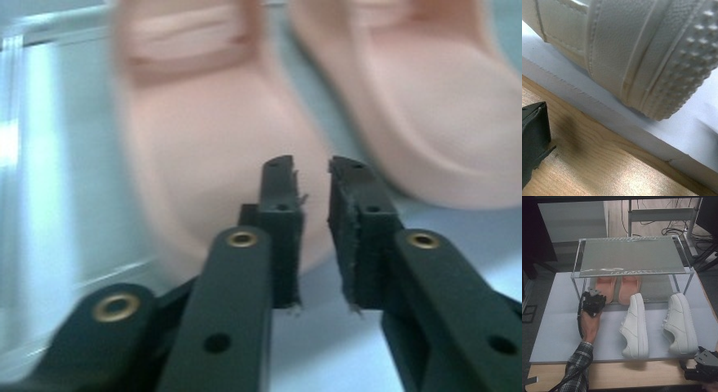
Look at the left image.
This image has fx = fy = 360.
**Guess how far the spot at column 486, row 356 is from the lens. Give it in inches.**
Estimated at 1.8 inches.

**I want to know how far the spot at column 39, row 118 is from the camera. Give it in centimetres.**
Its depth is about 22.4 centimetres.

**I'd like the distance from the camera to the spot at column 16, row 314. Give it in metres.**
It's 0.150 metres away.

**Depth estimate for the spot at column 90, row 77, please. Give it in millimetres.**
Around 246 millimetres.

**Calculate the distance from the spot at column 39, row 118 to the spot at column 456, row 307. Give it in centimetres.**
It comes to 24.4 centimetres.

